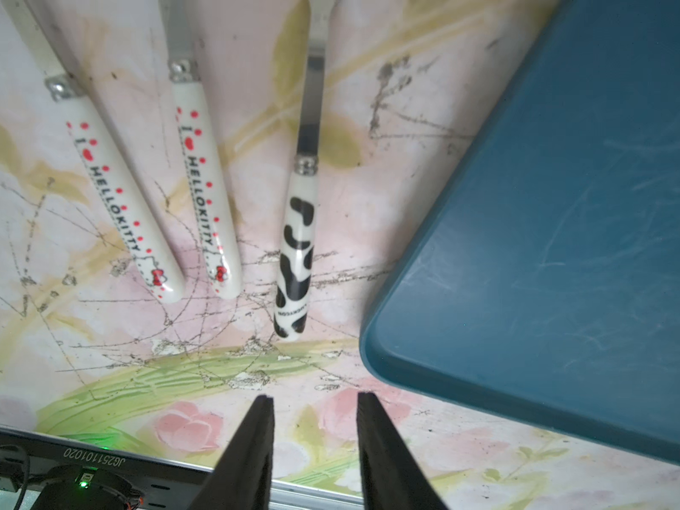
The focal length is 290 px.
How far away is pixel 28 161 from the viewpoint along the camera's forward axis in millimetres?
99

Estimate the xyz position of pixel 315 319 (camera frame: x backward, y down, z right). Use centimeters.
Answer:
(-15.0, 3.1, -1.3)

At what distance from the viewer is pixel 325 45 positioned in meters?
0.087

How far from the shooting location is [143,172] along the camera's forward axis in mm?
105

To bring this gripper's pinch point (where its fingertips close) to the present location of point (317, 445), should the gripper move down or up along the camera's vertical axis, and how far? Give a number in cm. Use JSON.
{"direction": "down", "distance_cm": 8.8}

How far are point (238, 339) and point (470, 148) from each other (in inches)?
5.46

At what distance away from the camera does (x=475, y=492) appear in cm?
27.1

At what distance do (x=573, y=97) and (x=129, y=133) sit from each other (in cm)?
14.9

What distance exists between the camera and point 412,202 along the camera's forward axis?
11.7 cm

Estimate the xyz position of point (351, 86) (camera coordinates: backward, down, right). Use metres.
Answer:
(-0.094, -0.052, 0.003)

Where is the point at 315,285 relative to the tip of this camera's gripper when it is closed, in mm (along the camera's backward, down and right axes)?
(-42, -35, -4)

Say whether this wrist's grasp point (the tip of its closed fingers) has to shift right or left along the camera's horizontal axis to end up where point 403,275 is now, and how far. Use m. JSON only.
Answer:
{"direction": "right", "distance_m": 0.033}

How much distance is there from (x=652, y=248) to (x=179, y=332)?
216mm

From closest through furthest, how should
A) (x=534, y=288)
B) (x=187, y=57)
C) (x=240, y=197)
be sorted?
(x=187, y=57) → (x=240, y=197) → (x=534, y=288)

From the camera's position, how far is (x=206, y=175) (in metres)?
0.095

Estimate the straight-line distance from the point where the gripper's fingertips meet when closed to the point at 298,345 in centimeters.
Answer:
6.6

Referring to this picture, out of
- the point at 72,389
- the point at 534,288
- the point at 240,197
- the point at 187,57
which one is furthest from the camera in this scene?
the point at 72,389

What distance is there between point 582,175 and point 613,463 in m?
0.258

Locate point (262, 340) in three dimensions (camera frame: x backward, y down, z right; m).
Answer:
(-0.157, 0.044, -0.043)

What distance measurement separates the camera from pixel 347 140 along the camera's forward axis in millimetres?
103

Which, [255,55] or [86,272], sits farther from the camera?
[86,272]

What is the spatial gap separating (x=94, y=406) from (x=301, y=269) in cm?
19.7

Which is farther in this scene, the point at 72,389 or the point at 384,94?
the point at 72,389

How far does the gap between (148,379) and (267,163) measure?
0.514 feet

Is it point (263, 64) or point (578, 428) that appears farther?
point (578, 428)

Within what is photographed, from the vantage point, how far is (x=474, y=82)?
3.76 inches

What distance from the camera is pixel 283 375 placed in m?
0.174
